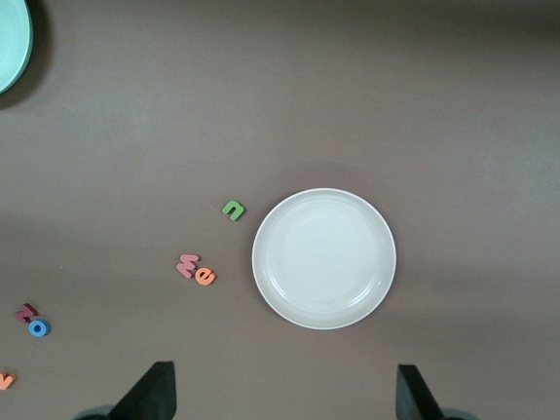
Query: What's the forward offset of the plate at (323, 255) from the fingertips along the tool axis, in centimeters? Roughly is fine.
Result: 37 centimeters
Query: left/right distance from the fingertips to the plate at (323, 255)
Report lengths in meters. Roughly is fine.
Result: 0.03 meters right
